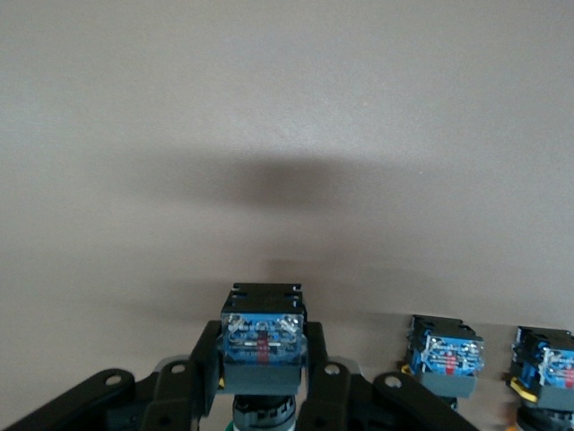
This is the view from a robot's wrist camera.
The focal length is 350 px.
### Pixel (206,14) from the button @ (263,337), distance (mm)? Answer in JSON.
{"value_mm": 183}

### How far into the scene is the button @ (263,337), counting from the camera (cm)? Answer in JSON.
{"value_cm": 14.3}

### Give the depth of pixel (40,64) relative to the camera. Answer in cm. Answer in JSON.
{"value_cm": 21.1}

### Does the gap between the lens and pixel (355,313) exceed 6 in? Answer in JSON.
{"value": true}

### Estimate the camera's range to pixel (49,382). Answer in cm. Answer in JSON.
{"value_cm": 24.9}

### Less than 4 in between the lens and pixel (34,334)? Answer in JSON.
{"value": false}

